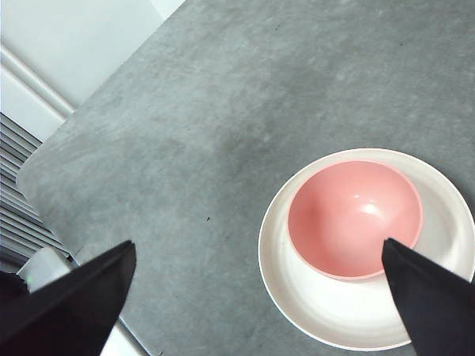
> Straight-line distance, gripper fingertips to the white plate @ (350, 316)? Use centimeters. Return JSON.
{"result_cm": 24.1}
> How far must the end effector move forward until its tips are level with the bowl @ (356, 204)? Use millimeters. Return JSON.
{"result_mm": 232}
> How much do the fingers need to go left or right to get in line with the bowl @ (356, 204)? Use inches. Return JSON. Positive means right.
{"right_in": 4.0}
